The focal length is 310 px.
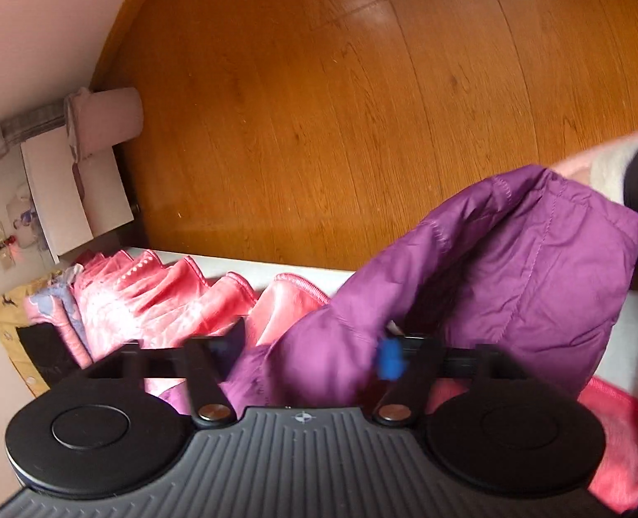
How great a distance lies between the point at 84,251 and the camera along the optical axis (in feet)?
3.31

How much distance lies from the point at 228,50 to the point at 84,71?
735mm

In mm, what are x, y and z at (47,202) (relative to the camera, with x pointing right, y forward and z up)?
(-1007, 808, 208)

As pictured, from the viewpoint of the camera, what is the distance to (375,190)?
1.697 feet

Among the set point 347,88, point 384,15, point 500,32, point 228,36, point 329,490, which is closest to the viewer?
point 329,490

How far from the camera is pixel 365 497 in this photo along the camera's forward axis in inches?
1.56

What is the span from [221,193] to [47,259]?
3.535 feet

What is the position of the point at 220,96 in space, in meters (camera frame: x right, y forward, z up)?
(-0.237, 0.649, 0.394)

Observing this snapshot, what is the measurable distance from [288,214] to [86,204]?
2.924 feet

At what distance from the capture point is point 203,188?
856mm

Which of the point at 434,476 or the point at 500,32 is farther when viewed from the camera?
the point at 500,32

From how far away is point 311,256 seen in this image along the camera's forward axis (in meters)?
0.69

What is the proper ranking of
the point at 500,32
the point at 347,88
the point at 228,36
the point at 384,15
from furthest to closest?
the point at 228,36 → the point at 347,88 → the point at 384,15 → the point at 500,32

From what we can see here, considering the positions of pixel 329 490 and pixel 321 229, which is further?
pixel 321 229

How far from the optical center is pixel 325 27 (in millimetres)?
428

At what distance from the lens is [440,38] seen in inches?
13.39

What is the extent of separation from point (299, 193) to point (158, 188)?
0.73 m

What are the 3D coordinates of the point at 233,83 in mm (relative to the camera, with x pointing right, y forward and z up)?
(-192, 605, 400)

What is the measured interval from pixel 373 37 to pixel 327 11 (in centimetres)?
10.4

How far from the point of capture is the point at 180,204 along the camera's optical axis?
0.99 metres

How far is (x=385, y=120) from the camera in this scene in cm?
45.4

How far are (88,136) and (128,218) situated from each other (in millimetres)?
459

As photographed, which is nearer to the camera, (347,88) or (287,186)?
(347,88)
